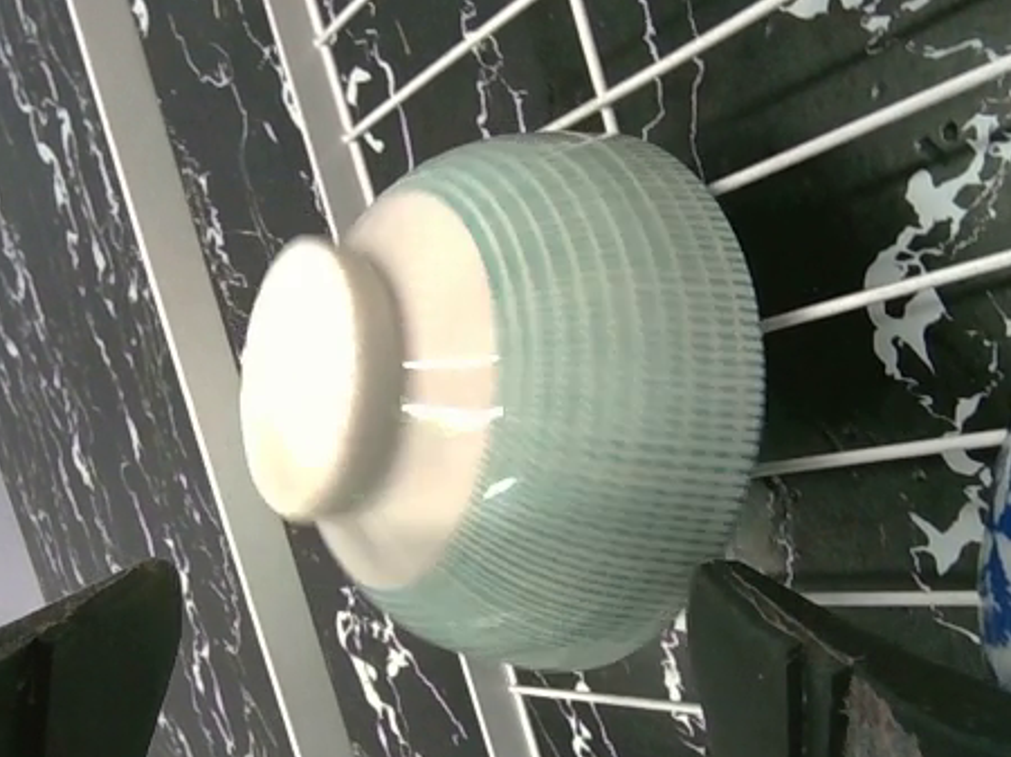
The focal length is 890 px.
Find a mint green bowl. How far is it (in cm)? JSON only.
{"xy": [526, 378], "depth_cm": 13.1}
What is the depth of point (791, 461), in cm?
21.3
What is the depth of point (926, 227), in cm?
17.8
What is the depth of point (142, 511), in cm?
57.3
